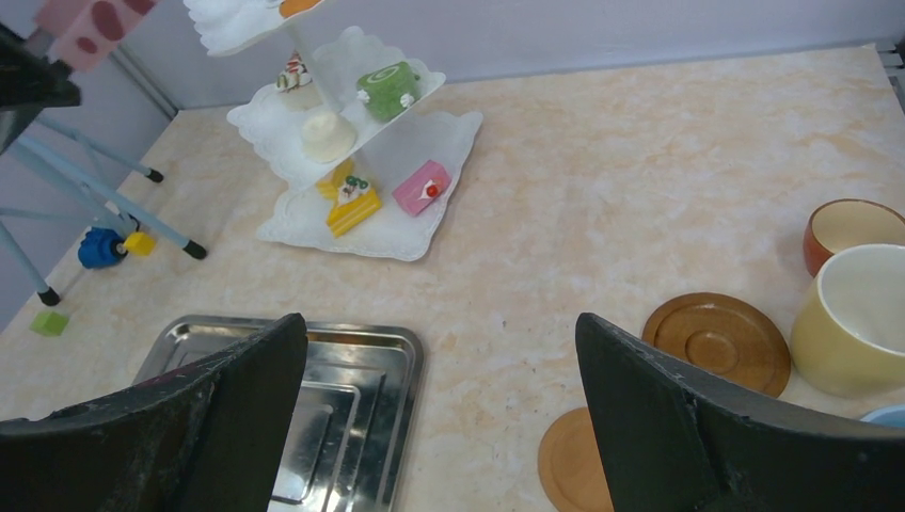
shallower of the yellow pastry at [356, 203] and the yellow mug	the yellow mug
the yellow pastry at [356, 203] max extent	6.6cm
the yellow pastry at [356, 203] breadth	4.6cm
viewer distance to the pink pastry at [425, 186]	54.6cm
